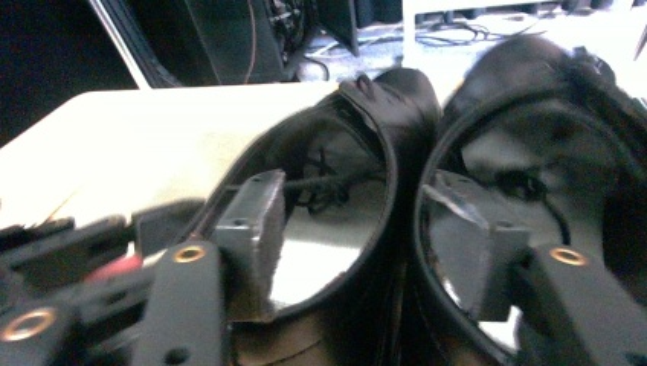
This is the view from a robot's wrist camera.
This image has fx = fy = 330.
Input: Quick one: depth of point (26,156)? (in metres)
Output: about 0.387 metres
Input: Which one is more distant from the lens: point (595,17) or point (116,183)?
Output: point (595,17)
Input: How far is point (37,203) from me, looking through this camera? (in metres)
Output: about 0.318 metres
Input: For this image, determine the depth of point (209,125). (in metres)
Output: about 0.358 metres
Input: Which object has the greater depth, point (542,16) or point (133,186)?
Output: point (542,16)
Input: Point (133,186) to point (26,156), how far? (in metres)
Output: about 0.192 metres
